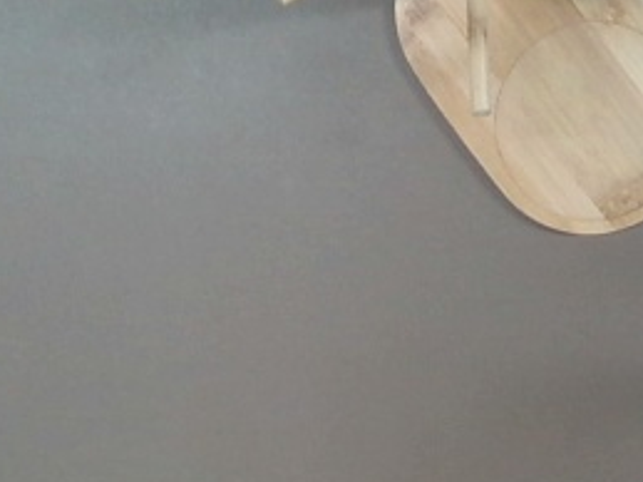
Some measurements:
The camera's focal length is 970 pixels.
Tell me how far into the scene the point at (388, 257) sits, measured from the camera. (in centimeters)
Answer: 62.0cm
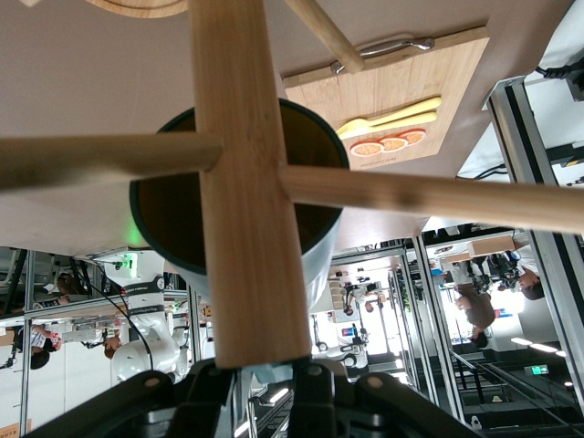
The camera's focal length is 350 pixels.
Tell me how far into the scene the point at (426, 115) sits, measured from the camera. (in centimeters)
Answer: 53.7cm
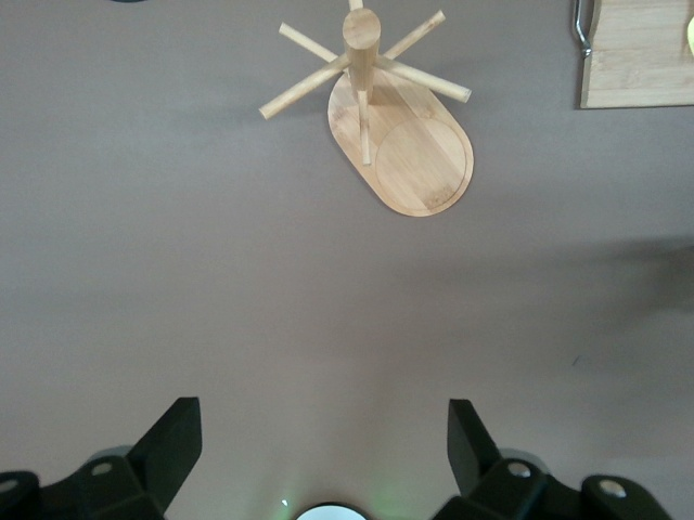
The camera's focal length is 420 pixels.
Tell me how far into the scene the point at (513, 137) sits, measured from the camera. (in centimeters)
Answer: 55.3cm
